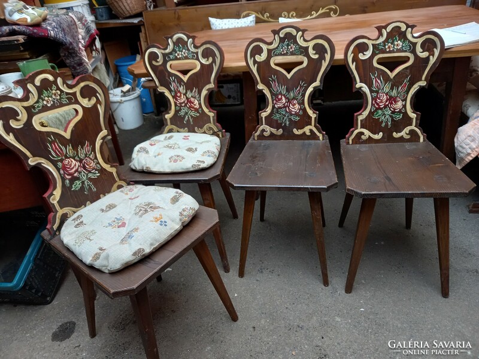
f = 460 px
Question: Check the length of the cushion with figure print near (127, 225). Round it.
Answer: 0.4 meters, roughly.

Question: Report the longest visible dimension of the plastic container near (129, 81). Round it.
Answer: Probably 0.4 meters.

Question: If I drew a straight line from the plastic container near (129, 81) to the cushion with figure print near (127, 225), how long would it be? Round it.
Answer: About 1.9 meters, straight-line.

Question: Depth-wise, the plastic container near (129, 81) or the cushion with figure print near (127, 225): which comes first?
Answer: The cushion with figure print.

Question: who is bigger, the white plastic bucket near (126, 109) or the painted wooden chair near (287, 128)?
Answer: Looks like the painted wooden chair.

